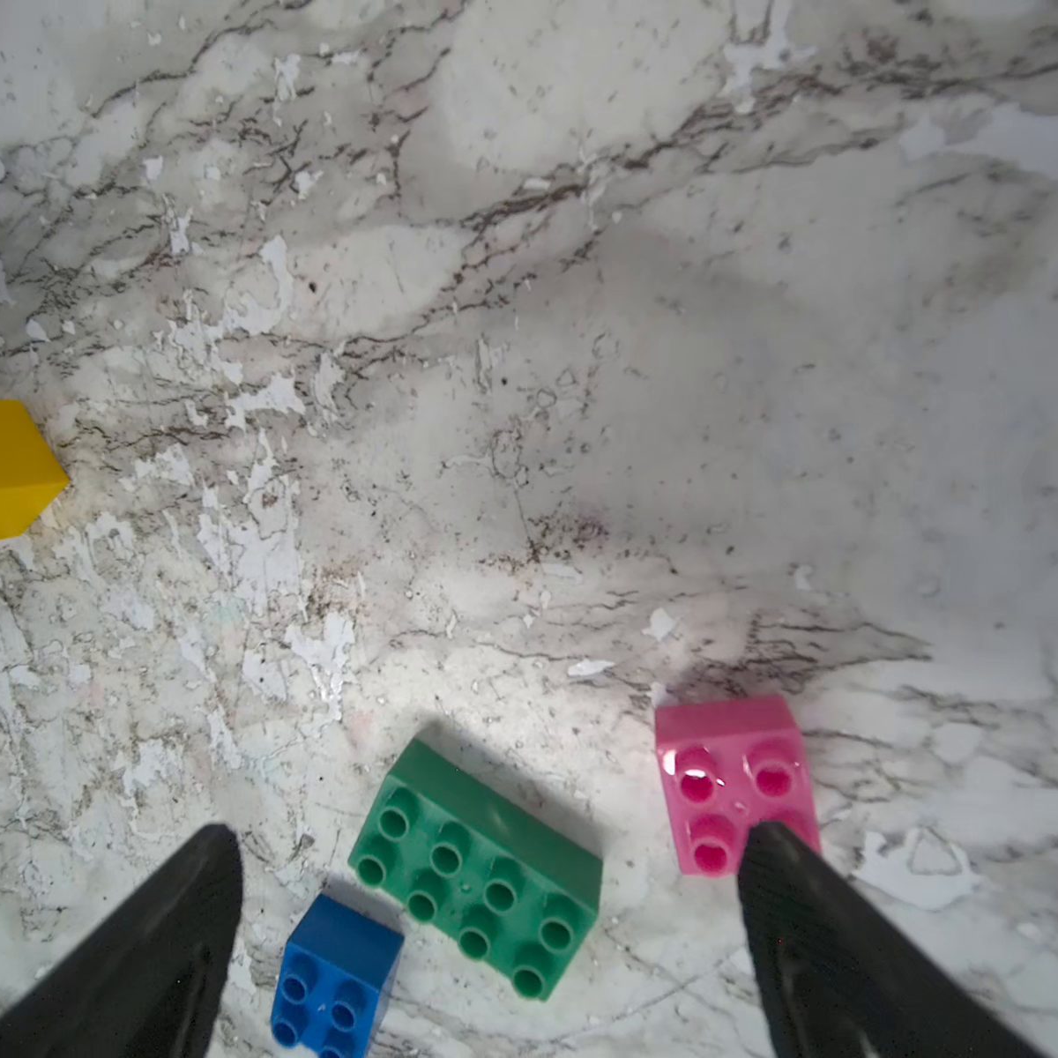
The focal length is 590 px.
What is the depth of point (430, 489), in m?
0.164
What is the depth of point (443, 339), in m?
0.157
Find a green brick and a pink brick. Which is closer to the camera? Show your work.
Green brick: at (480, 868), depth ≈ 15.7 cm
Pink brick: at (732, 751), depth ≈ 13.3 cm
Comparison: 13.3 < 15.7
Closer to the camera: pink brick
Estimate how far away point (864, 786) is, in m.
0.145
